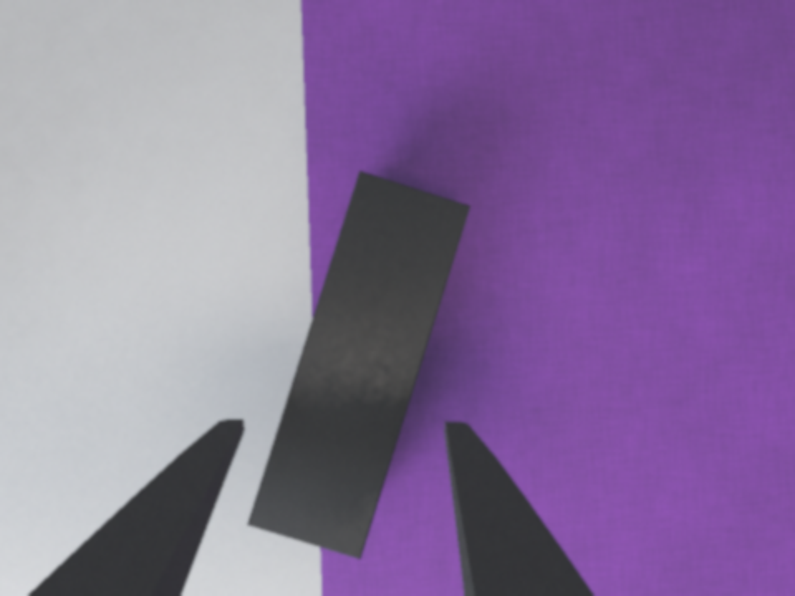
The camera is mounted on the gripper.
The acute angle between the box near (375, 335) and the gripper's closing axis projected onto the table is 73 degrees.
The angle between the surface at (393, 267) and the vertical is 90 degrees.
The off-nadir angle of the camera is 2 degrees.
